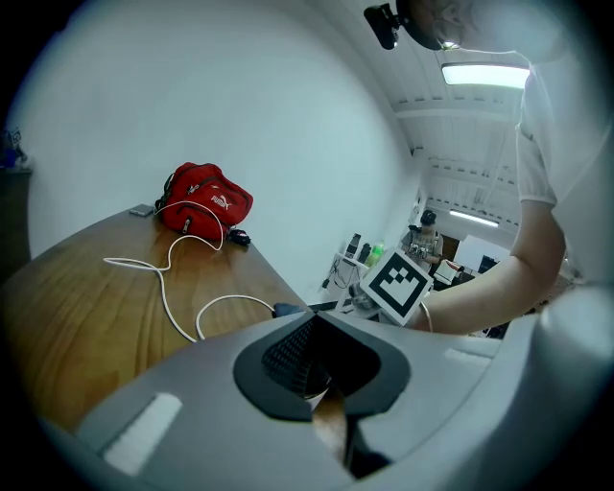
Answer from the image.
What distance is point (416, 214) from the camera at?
~2246 mm

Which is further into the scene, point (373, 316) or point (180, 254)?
point (180, 254)

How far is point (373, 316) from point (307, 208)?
~1000 mm

